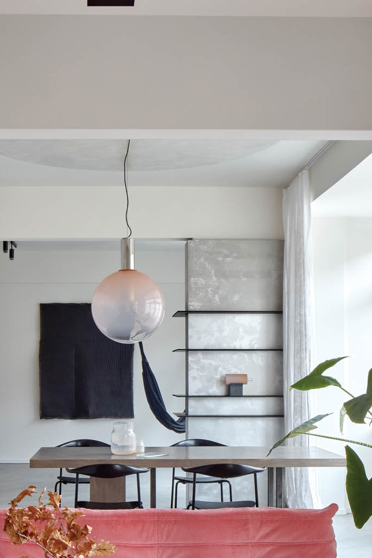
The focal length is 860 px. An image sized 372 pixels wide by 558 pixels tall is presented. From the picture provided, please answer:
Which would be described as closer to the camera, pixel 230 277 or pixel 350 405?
pixel 350 405

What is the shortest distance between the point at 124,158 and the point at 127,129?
245 cm

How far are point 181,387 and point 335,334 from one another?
372 cm

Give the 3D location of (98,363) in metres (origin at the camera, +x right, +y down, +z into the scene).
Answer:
(-1.10, 1.06, 10.69)

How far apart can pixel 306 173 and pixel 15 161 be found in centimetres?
233

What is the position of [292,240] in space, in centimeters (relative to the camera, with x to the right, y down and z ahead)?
(91, -33, 743)

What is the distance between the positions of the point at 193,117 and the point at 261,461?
7.54 ft

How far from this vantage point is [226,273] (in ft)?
25.7

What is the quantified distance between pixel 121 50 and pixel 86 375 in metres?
7.13

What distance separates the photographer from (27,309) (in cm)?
1074

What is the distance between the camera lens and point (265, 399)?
25.5 feet

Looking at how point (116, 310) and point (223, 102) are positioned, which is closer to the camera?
point (223, 102)

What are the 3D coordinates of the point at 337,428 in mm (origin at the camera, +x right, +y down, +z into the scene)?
(1253, 1245, 7334)

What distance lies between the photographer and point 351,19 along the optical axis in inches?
163

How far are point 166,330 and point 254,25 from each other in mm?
6993

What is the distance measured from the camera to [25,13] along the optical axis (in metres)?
3.97

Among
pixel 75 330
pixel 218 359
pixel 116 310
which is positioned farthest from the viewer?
pixel 75 330

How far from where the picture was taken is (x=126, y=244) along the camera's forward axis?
5.36m

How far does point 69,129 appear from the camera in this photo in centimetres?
397

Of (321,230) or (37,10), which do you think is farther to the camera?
(321,230)

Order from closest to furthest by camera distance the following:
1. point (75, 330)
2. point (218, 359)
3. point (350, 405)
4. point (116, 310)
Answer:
point (350, 405)
point (116, 310)
point (218, 359)
point (75, 330)

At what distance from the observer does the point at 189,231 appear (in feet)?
25.4

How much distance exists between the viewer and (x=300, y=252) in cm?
718
